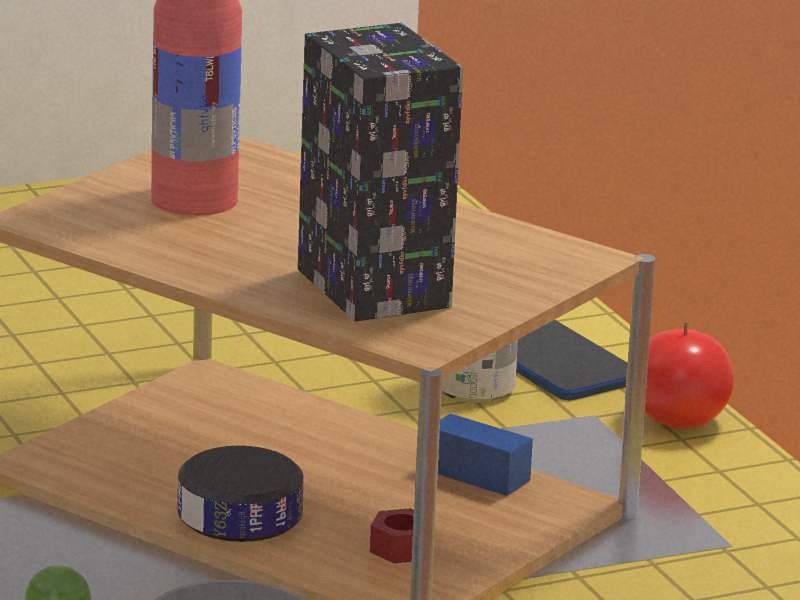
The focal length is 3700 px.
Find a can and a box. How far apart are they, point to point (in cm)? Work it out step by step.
Can: pixel (240, 493), depth ≈ 247.0 cm
Box: pixel (379, 170), depth ≈ 233.5 cm
Difference in the image plane ≈ 23.1 cm
Depth difference = 247.0 − 233.5 = 13.5 cm
Distance = √(difference in the image plane² + depth difference²) = √(23.1² + 13.5²) = 26.8 cm
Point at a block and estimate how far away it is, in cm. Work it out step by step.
Location: (483, 455)
Opposite edges: (474, 485), (492, 426)
Apparent span = √((492 − 474)² + (485 − 426)²) = 62 px
Physical span ≈ 4.3 cm
Depth = focal length × physical span / apparent span = 3700 × 4.3 / 62 = 256.6 cm
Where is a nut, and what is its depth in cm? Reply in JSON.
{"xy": [393, 535], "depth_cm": 245.3}
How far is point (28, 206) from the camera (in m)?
2.53
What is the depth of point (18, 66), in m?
3.06
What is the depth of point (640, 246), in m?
5.20
